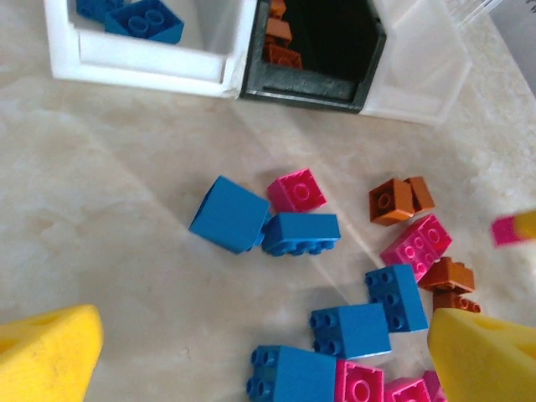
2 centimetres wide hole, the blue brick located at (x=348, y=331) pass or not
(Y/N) N
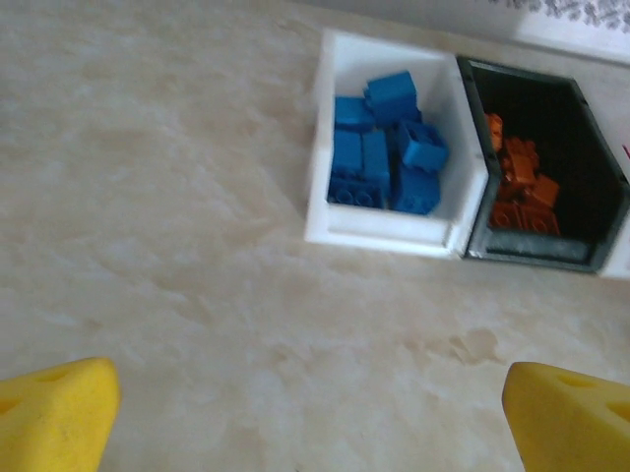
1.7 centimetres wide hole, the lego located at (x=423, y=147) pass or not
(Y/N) N
